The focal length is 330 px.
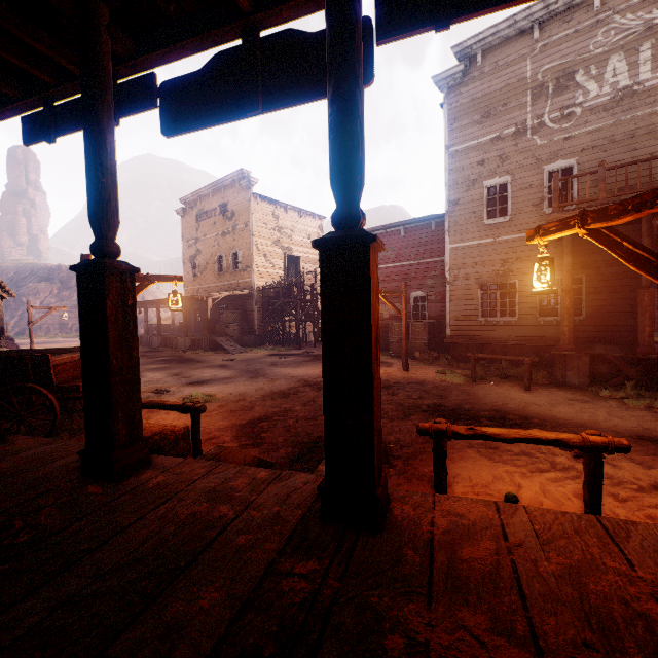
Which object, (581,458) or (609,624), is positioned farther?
(581,458)

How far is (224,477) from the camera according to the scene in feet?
8.12

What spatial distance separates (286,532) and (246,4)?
3784 mm

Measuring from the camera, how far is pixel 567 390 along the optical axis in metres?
8.93

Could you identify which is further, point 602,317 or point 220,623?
point 602,317

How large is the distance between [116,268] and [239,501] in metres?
1.93

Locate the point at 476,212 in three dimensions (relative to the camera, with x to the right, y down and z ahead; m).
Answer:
(5.99, -4.74, 13.35)

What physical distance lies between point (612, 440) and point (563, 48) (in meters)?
14.5

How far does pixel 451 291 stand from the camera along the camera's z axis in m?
14.1

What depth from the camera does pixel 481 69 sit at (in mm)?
12984

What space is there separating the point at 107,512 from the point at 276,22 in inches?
152

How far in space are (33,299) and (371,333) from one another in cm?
7098

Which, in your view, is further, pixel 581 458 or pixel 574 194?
pixel 574 194

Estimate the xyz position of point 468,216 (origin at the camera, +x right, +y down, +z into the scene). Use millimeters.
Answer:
(5736, -4636, 13547)

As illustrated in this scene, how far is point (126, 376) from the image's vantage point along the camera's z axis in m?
2.63

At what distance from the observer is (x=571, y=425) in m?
6.26

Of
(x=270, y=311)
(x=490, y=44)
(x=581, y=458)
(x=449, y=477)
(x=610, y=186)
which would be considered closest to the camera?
(x=449, y=477)

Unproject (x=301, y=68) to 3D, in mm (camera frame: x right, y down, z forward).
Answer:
(-220, -2109, 2662)

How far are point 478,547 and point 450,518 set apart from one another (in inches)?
10.0

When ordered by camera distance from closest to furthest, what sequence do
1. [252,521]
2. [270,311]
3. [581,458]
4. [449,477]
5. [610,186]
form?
[252,521], [449,477], [581,458], [610,186], [270,311]

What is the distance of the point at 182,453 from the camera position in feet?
16.6

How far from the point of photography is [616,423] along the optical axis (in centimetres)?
630

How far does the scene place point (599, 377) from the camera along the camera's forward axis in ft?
29.8
